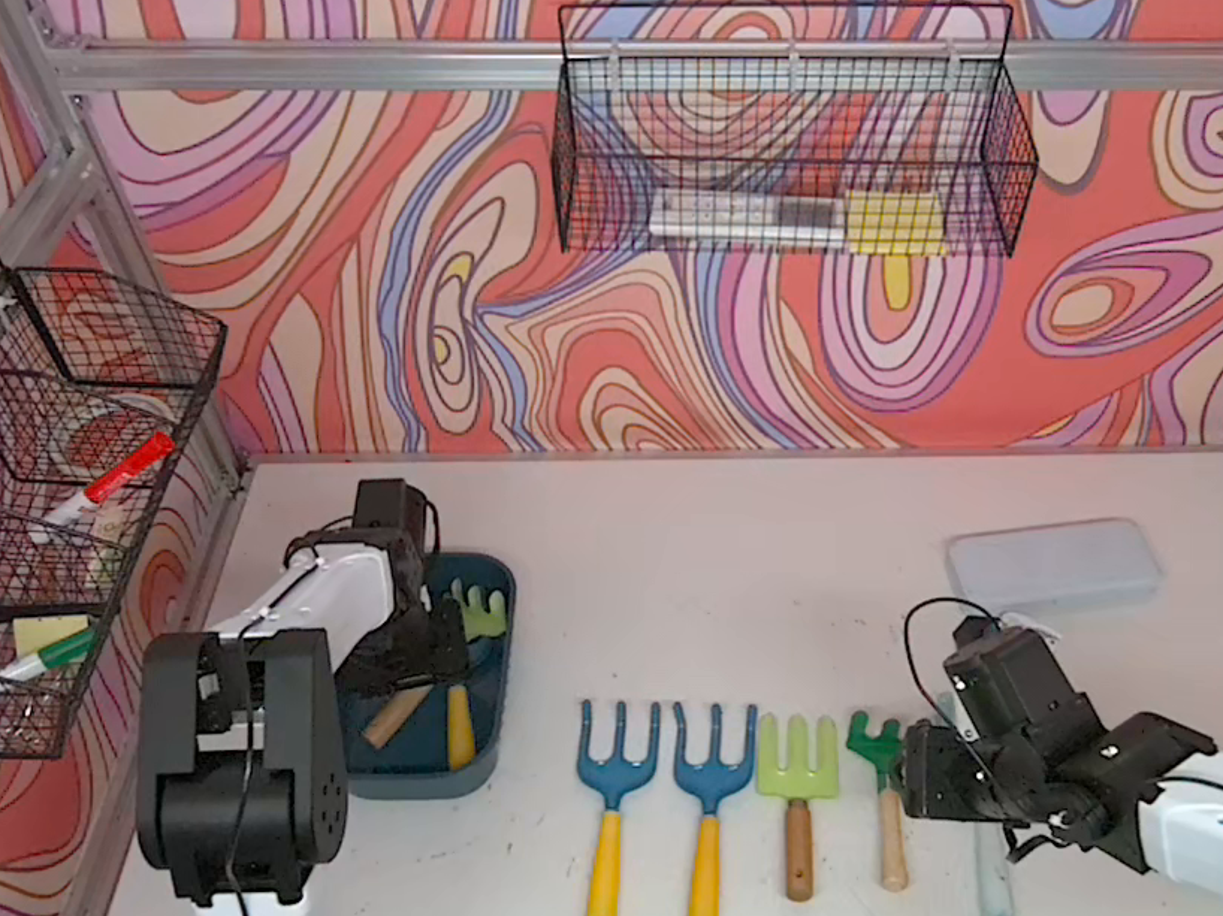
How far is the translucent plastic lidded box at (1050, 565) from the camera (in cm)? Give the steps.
Opposite edges: (946, 578), (1155, 552)
Real size ≈ 22.0 cm
Apparent size = √((1155 - 946)² + (578 - 552)²) = 211 px
Focal length ≈ 1100 px
Distance from the camera = focal length · real size / apparent size = 1100 · 22.0 / 211 = 114.7 cm
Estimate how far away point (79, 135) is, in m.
0.94
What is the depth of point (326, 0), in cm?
89.6
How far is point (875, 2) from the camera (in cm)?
90.6
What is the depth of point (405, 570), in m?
0.81
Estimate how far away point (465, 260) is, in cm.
108.1
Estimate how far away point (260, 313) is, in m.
1.12
